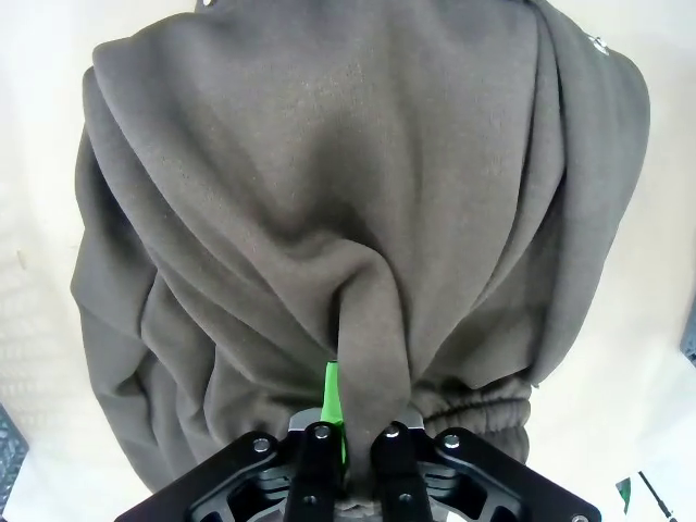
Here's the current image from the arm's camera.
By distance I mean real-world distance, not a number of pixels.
Point column 655, row 152 lies at a distance from point column 418, row 314 of about 8.5 inches.
The camera is separated from point column 151, row 160 by 3.9 inches.
Looking through the camera, point column 61, row 446 is about 9.9 inches away.
Measured from the camera, the farther of point column 417, row 236 and point column 171, row 339 is point column 171, row 339.
As the crow flies, point column 417, row 236 to point column 109, row 216 is 4.9 inches.
